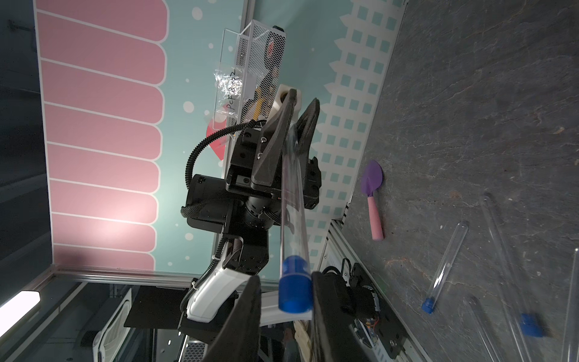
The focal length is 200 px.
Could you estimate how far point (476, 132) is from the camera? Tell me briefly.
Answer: It's 332 mm away.
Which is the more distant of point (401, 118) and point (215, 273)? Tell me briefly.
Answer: Point (401, 118), by depth.
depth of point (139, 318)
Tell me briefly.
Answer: About 734 mm.
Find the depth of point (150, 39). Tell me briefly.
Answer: Close to 551 mm.
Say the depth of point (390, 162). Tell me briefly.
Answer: 520 mm.
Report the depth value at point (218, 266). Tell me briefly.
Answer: 332 mm, roughly.
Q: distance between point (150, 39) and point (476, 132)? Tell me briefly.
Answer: About 769 mm apart.
